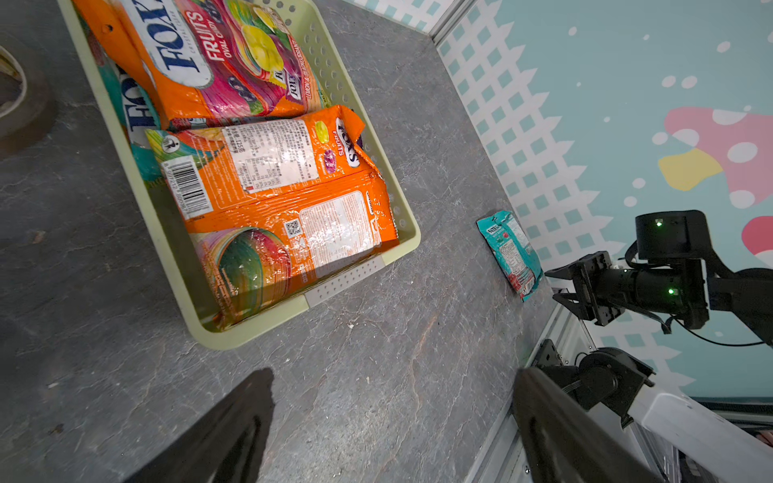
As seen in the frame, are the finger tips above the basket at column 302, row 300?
no

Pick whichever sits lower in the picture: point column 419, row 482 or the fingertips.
point column 419, row 482

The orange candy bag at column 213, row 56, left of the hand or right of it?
left

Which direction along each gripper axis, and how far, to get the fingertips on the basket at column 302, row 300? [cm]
6.2 left, 3.7 down and 8.8 forward

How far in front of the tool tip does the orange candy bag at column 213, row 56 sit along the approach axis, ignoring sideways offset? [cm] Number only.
18.8

